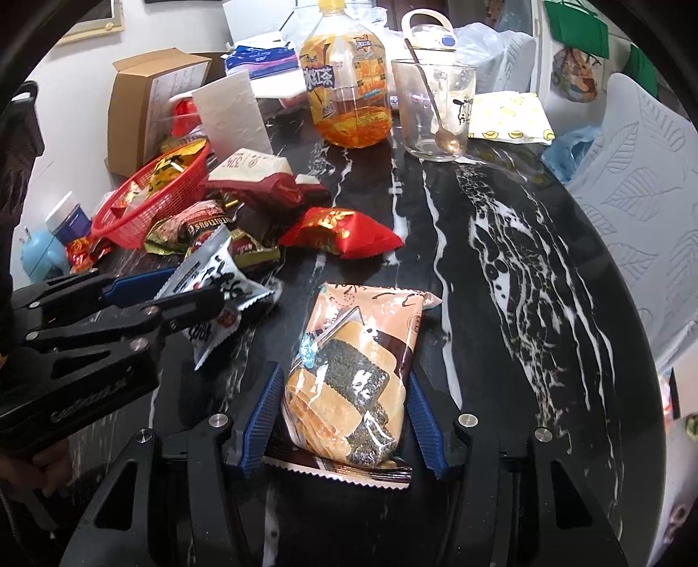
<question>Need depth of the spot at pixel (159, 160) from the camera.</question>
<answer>about 281 mm</answer>
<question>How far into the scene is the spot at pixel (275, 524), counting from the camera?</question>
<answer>about 93 mm</answer>
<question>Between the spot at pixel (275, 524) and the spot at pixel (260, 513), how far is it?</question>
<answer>about 10 mm</answer>
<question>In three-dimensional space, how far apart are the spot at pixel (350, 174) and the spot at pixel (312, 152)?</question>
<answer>about 88 mm</answer>
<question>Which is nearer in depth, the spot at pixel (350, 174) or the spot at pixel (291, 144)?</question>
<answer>the spot at pixel (350, 174)</answer>
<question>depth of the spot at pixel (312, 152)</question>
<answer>about 299 mm</answer>
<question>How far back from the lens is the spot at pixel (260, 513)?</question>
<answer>about 97 mm</answer>
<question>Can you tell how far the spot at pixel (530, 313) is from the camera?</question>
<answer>about 137 mm</answer>
